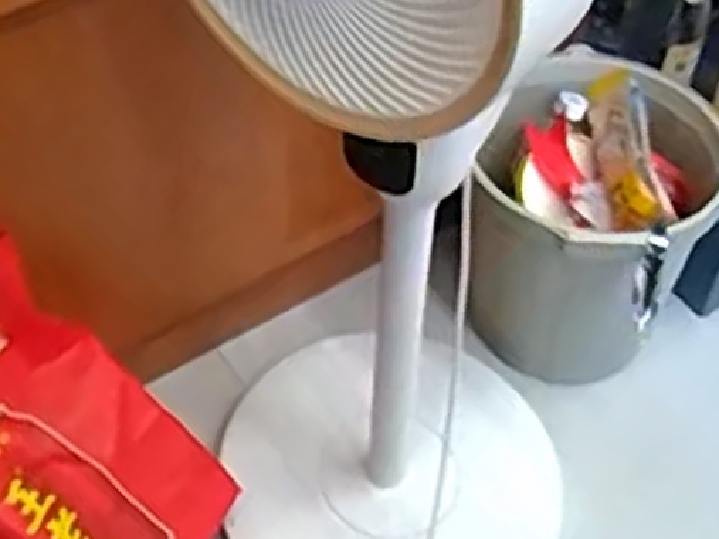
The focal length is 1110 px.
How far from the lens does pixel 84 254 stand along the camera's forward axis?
1.125 m

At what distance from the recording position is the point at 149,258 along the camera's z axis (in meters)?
1.193

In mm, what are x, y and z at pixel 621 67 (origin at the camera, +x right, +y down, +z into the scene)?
(272, -211, 1163)

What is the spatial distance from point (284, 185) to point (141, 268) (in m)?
0.184

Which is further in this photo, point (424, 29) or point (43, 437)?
point (43, 437)

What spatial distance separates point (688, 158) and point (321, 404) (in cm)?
45.3

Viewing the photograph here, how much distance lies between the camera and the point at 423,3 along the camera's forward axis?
1.750 feet

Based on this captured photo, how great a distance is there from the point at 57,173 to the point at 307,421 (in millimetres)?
378

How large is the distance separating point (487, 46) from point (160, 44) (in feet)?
1.370

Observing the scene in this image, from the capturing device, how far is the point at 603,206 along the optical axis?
3.651 feet

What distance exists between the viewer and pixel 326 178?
1175mm

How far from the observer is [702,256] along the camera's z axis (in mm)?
1239

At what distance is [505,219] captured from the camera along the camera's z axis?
1.056 metres

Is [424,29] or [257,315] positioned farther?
[257,315]

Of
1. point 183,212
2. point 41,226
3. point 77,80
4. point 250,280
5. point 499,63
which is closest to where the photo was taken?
point 499,63

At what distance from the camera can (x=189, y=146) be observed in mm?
1063

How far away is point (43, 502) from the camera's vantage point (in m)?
0.914

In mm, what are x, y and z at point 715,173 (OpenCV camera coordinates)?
(350, -97, 1131)

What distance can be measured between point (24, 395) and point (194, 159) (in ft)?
0.958

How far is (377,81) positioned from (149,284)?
68.0 centimetres

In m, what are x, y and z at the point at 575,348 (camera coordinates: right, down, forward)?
(0.209, 0.074, 1.133)

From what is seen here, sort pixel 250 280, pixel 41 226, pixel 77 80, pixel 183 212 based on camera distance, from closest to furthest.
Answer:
pixel 77 80
pixel 41 226
pixel 183 212
pixel 250 280
